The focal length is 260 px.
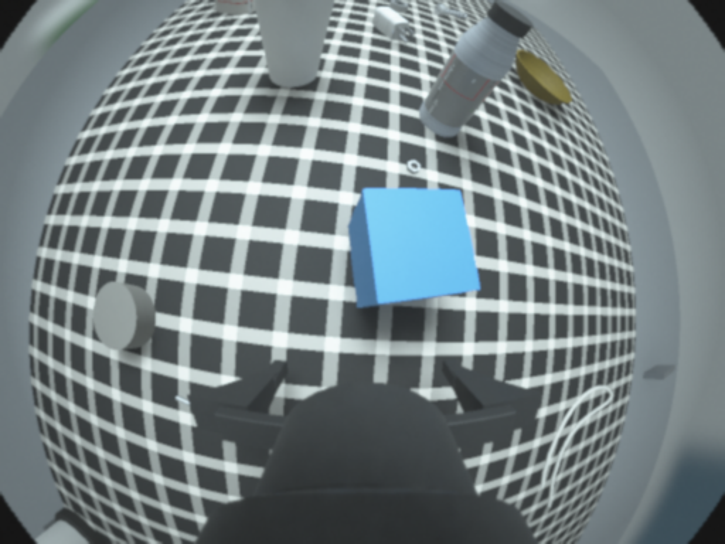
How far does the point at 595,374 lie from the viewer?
0.210 m

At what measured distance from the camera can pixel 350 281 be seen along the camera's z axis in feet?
0.573

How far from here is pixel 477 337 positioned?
18.6 cm

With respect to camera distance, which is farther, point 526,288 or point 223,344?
point 526,288

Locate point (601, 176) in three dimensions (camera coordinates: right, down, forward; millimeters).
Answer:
(377, -151, 275)

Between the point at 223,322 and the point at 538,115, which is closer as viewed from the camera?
the point at 223,322

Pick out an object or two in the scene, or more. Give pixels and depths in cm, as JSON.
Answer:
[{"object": "bottle", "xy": [473, 70], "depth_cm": 13.5}, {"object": "cylinder", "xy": [123, 316], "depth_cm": 11.7}, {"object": "bowl", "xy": [544, 77], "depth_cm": 27.0}, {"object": "nut", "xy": [415, 165], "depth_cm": 19.7}, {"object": "charger", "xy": [391, 24], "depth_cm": 20.9}, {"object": "cup", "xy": [293, 37], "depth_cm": 13.6}]

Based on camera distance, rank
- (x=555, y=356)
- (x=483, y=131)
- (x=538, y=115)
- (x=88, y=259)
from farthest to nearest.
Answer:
(x=538, y=115), (x=483, y=131), (x=555, y=356), (x=88, y=259)

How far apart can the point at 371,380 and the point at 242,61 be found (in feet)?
1.041

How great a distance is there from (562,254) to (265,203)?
284mm

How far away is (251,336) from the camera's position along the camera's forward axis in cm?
15.6

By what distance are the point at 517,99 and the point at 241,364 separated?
0.420 meters

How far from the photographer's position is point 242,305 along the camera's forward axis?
158 mm

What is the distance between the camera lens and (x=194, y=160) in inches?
6.56

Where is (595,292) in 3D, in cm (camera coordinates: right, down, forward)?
(27.6, 2.4, 22.6)

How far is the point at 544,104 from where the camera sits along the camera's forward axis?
0.273 meters

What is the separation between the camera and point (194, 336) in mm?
148

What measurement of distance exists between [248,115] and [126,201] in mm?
127
